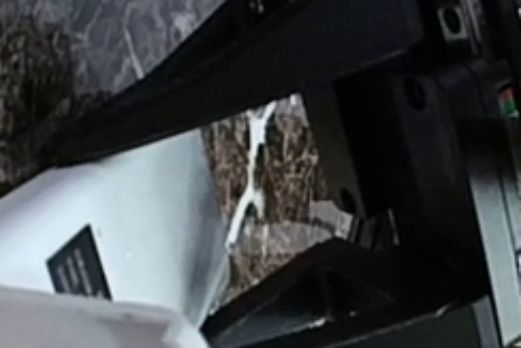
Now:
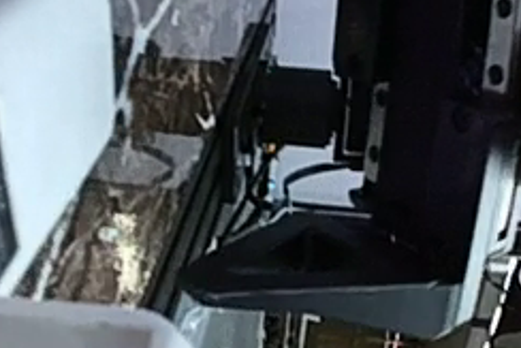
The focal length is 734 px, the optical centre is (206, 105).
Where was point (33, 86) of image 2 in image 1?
[133, 217]
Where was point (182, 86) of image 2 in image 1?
[316, 160]
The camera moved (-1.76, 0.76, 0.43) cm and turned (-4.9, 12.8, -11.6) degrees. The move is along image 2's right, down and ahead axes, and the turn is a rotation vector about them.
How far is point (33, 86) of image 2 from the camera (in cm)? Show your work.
Match in image 1: (133, 217)
Lens distortion: small
Without the rotation = (133, 217) rotated by (4.9, -12.8, 11.6) degrees = (-53, 123)
Parallax in x = -53 - 33 = -86 px
Pixels from centre = -53 - 206 = -259 px
Depth = (focal length × move right - pixels from centre × move ahead) / parallax = (734 × (-1.76) - (-259) × 0.43) / (-86) = (-1291.84 - (-111.37)) / (-86) = -1180.47 / (-86) = 13.7 cm
